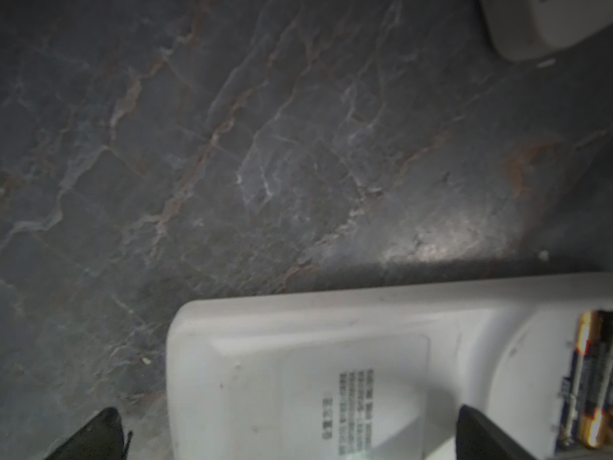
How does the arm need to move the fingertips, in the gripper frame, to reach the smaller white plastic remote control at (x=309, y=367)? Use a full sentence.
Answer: To touch the smaller white plastic remote control at (x=309, y=367), the robot must shift its gripper 0.5 centimeters right, 2.0 centimeters up and 0.1 centimeters forward.
